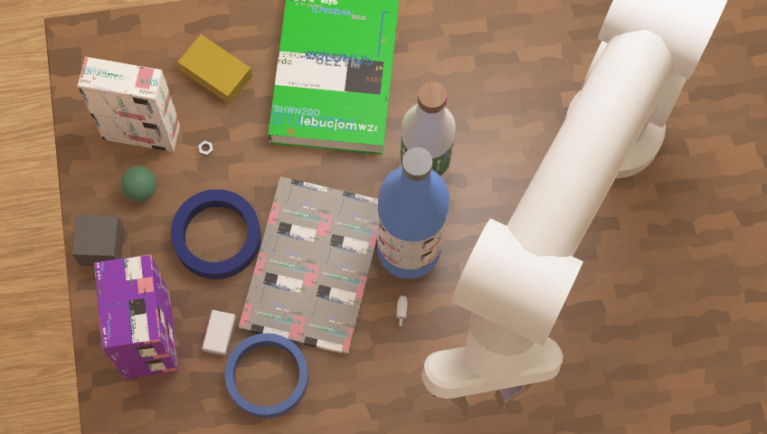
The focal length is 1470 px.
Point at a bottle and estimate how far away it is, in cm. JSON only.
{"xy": [411, 216], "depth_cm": 154.0}
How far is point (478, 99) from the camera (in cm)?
180.6
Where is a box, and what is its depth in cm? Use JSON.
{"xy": [129, 103], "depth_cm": 164.7}
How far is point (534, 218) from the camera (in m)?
1.406
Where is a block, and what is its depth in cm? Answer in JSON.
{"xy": [219, 333], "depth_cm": 169.7}
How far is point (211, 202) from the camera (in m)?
1.744
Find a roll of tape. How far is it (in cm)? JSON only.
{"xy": [253, 344], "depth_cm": 169.0}
